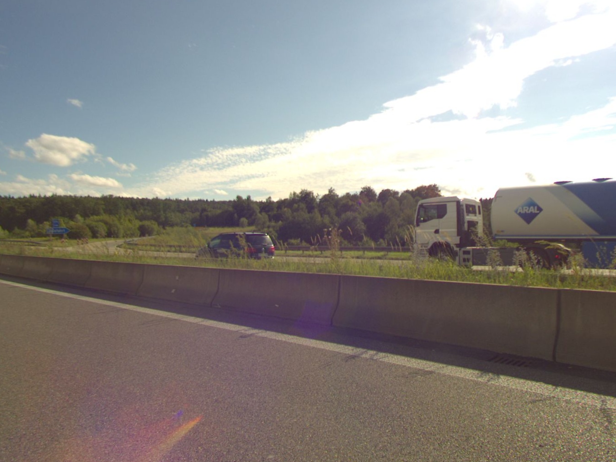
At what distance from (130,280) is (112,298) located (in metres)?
1.11

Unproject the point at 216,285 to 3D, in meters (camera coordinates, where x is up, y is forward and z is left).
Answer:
(-1.17, 10.28, 2.02)

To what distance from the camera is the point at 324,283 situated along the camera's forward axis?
8.08 m

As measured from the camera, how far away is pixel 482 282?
6570mm

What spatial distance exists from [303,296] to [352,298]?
117 centimetres

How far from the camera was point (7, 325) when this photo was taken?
8.32m

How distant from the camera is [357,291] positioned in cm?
760

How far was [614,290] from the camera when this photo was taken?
5113 mm

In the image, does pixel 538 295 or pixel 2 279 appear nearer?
pixel 538 295

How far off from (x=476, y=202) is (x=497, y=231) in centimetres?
138

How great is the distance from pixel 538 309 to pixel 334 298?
3323 mm

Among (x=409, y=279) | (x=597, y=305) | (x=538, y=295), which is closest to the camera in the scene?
(x=597, y=305)

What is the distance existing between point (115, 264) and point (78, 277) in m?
2.52

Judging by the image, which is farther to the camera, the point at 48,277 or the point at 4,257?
the point at 4,257

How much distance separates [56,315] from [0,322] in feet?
3.26

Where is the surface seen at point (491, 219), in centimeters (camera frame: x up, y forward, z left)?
(41, 1705, -699)

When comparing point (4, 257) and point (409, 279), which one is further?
point (4, 257)

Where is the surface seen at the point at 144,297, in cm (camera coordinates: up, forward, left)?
(-168, 1209, 425)

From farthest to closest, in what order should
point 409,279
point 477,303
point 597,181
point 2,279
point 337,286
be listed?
point 2,279, point 597,181, point 337,286, point 409,279, point 477,303

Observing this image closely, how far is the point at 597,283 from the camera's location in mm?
6160

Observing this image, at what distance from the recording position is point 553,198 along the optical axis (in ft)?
51.2

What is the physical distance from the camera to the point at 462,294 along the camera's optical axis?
631 centimetres

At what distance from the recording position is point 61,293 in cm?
1373
